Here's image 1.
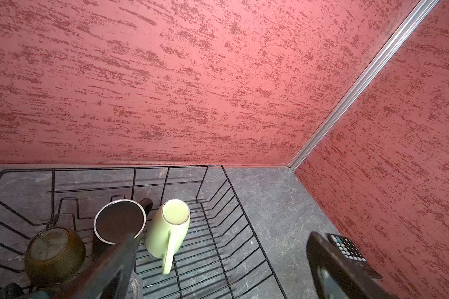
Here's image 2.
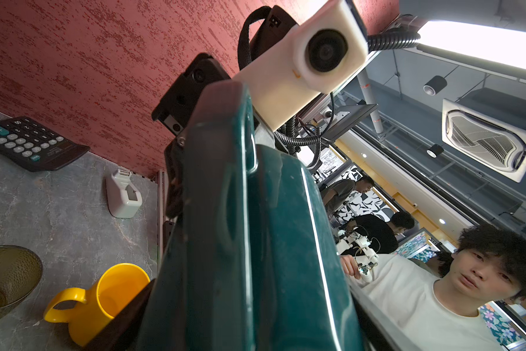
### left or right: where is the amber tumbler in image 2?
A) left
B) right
A)

